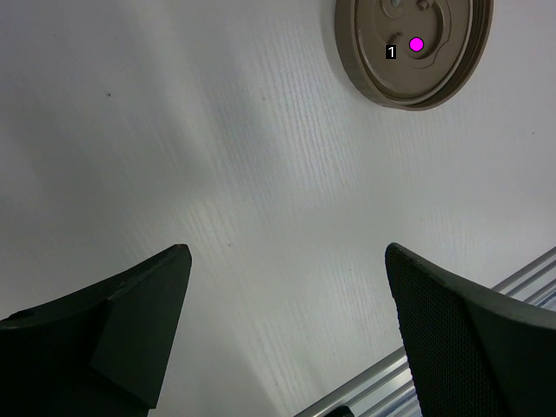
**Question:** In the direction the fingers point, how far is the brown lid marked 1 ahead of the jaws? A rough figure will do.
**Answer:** Roughly 16 cm.

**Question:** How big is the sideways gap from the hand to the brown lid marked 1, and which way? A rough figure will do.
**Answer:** Right by 9 cm.

